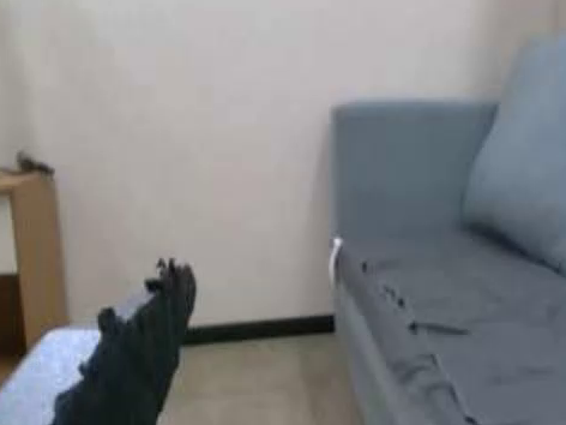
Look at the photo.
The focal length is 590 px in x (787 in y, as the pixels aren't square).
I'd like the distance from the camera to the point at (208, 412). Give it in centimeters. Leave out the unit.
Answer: 152.3
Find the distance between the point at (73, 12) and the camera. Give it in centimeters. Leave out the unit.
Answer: 183.5
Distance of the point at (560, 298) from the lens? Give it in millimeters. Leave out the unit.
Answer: 1030
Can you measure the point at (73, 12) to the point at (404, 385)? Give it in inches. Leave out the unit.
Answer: 54.9
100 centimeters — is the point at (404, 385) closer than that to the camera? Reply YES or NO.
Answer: YES
